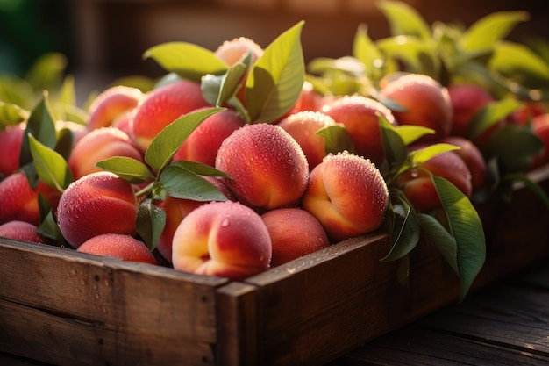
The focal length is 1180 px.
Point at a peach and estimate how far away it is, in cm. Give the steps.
Position in the image: (222, 241)
Opposite edges: (173, 241), (271, 243)
Size in the image = √((271 - 173)² + (243 - 241)²) = 98 px
Physical size ≈ 6.8 cm
Distance from the camera = focal length · physical size / size in the image = 1180 · 6.8 / 98 = 81.9 cm
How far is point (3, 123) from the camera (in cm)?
105.1
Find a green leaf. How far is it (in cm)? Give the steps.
Position in the image: (463, 232)
Opposite edges: (446, 180), (468, 290)
Size in the image = √((468 - 446)² + (290 - 180)²) = 112 px
Physical size ≈ 8.8 cm
Distance from the camera = focal length · physical size / size in the image = 1180 · 8.8 / 112 = 92.7 cm
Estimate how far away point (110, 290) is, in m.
0.813
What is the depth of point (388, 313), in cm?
91.5
